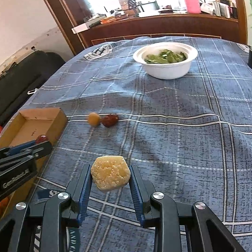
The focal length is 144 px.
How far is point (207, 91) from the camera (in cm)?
22.7
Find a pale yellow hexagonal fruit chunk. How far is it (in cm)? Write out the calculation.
Position in the image: (110, 175)
Edges: (92, 177), (128, 166)
Apparent size = √((128 − 92)² + (177 − 166)²) = 38 px
True size ≈ 2.8 cm
Distance from the camera = focal length × true size / apparent size = 144 × 2.8 / 38 = 10.6 cm
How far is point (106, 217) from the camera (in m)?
0.160
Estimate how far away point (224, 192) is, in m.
0.121
